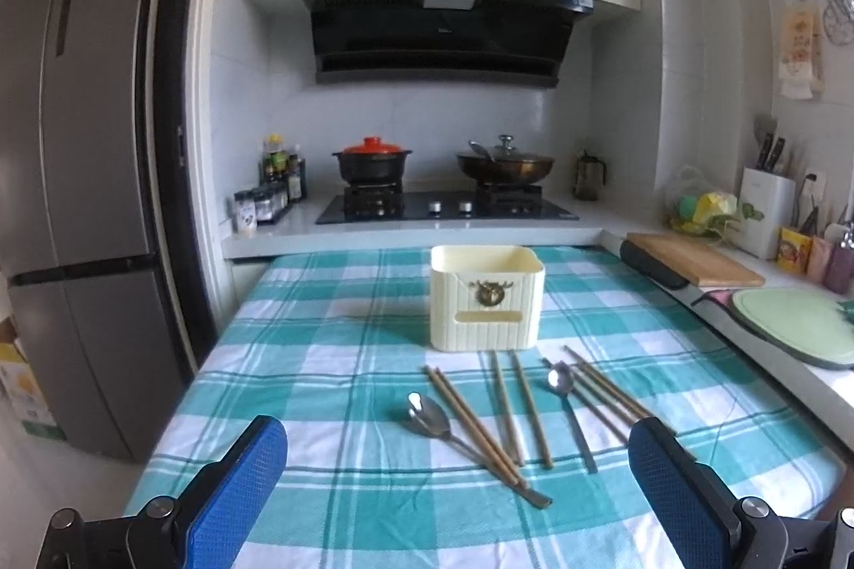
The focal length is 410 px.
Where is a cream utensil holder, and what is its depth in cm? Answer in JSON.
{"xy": [486, 292], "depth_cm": 55.5}
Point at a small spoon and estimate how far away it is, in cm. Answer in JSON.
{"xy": [559, 378], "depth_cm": 51.1}
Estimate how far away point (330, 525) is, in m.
0.31
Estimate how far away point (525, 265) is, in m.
0.63
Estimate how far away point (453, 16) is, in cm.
109.1
